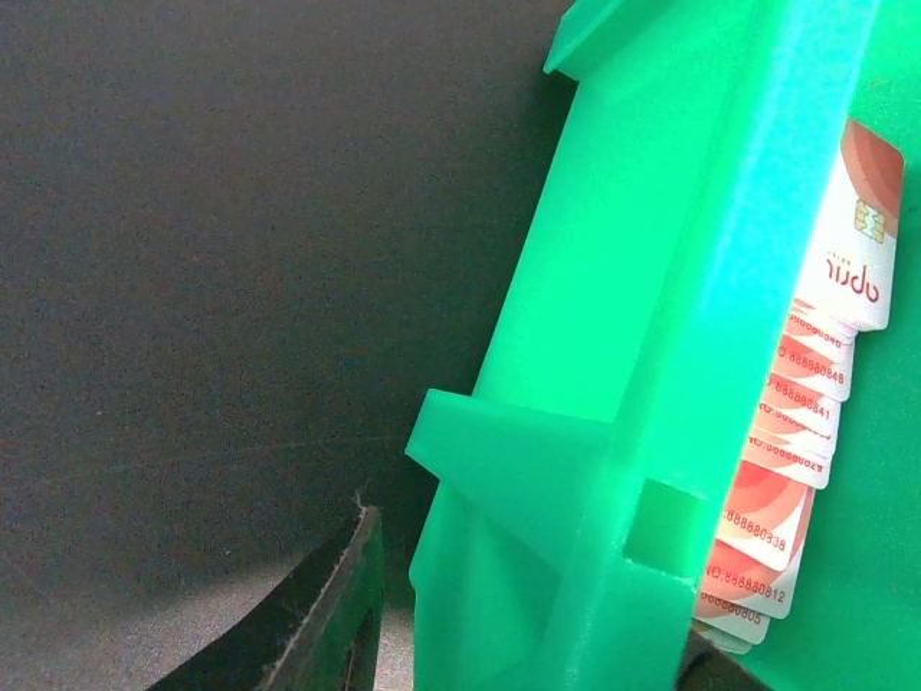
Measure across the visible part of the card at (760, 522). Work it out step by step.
Actual size ≈ 1.9 cm
Edges: (749, 554), (778, 476)
Size in the image = sqrt((778 - 749)^2 + (554 - 476)^2) = 83 px
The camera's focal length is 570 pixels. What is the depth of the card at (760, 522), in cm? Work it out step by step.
Distance = focal length * actual size / size in the image = 570 * 1.9 / 83 = 13.0 cm
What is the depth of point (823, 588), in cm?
13.4
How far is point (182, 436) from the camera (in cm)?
10.6
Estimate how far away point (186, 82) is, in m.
0.107
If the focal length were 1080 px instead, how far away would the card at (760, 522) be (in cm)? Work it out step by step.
Distance = focal length * actual size / size in the image = 1080 * 1.9 / 83 = 24.7 cm
